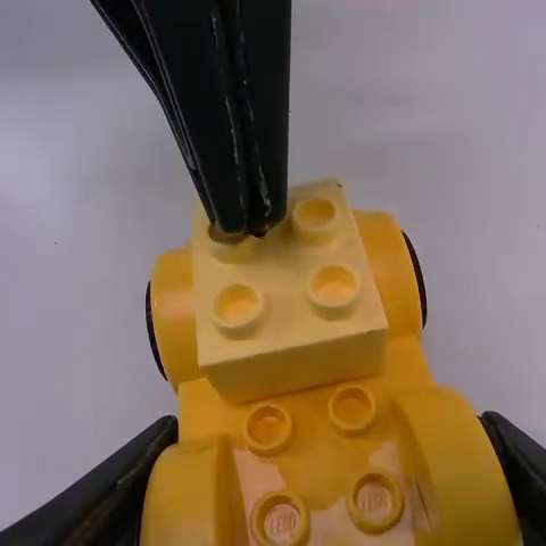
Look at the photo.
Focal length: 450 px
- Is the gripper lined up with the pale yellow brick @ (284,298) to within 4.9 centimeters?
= Yep.
